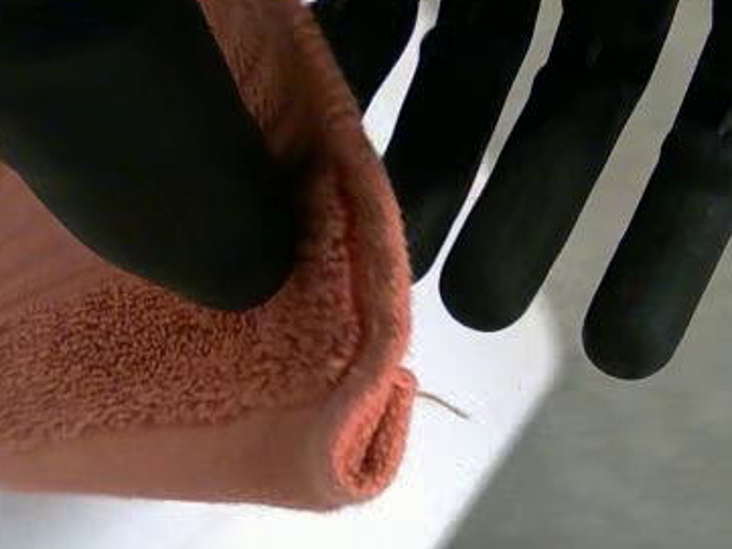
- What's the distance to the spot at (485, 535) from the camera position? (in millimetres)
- 950 millimetres
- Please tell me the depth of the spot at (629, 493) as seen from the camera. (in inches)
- 32.8 inches
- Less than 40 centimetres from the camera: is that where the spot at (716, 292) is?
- no
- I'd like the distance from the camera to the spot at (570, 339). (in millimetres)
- 810 millimetres
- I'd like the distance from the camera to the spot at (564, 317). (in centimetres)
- 80.5 centimetres
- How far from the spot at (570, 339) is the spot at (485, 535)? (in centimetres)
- 29.6 centimetres
